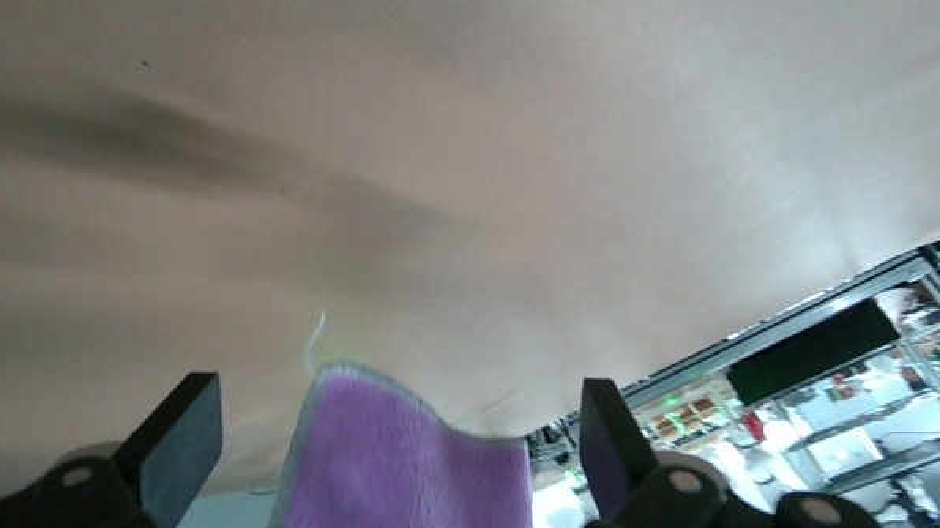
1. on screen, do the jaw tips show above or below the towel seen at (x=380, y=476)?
above
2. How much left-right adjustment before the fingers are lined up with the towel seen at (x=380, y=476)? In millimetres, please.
left by 12 mm
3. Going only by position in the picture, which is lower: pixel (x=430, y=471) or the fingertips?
pixel (x=430, y=471)
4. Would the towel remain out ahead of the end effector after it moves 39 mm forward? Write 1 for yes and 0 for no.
1
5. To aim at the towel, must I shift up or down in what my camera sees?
down
